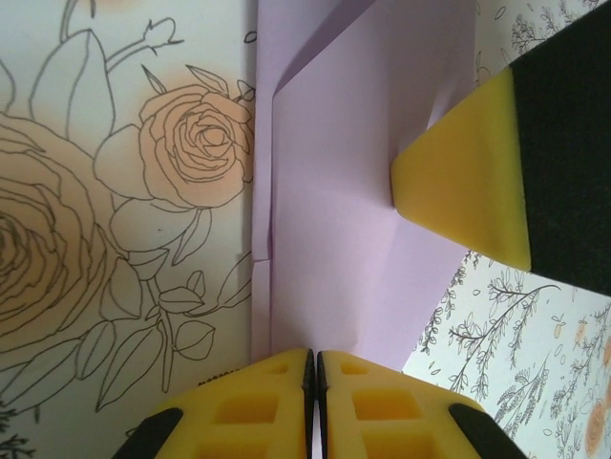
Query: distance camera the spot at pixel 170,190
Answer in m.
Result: Approximately 0.077 m.
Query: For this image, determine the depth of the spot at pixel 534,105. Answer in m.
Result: Approximately 0.060 m.
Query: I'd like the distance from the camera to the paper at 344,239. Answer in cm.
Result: Approximately 10.3 cm.
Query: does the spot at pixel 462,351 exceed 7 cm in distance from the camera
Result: Yes.
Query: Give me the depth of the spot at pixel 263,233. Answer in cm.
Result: Approximately 9.0 cm.
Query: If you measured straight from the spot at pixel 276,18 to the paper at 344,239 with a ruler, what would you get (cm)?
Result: Approximately 5.8 cm.
